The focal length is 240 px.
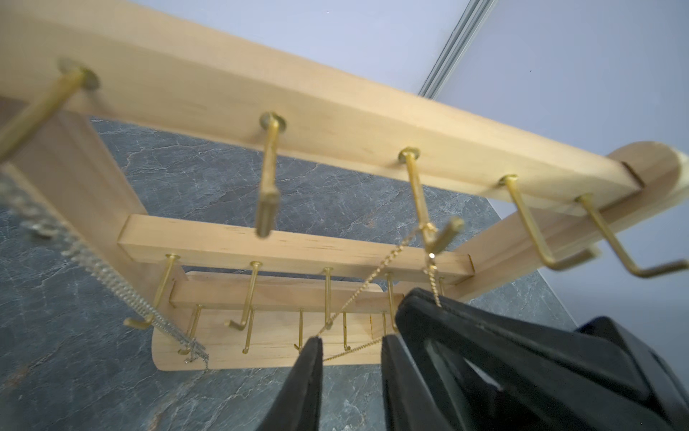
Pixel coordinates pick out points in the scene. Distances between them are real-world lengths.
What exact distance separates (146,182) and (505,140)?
1.282 ft

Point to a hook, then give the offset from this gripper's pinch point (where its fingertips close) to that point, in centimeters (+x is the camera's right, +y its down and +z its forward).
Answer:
(417, 194), offset (1.9, -5.5, -2.9)

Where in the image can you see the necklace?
(369, 278)

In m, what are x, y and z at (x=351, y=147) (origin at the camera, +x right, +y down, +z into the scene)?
(0.001, -0.018, 0.074)

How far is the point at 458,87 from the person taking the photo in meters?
0.630

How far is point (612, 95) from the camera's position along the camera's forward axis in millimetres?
404

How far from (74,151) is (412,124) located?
11.2 cm

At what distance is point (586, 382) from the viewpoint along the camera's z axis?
0.074 metres

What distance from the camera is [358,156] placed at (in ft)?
0.251

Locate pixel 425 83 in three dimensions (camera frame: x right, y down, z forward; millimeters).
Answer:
(220, -338, 681)

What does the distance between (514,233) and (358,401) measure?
0.232 m

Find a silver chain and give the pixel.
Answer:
(112, 276)

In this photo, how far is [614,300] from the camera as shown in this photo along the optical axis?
436 mm

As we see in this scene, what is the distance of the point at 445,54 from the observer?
0.621 m

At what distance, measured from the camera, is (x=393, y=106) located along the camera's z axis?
6.9 centimetres

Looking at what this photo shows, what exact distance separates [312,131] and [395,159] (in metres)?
0.027

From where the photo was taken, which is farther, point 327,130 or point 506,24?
point 506,24

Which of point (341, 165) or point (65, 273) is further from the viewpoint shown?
point (65, 273)

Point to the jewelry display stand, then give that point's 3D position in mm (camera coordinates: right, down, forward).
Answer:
(336,123), at (-3, -23, 67)

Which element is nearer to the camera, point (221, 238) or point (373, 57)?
point (221, 238)

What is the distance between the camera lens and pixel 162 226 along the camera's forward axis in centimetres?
11.9
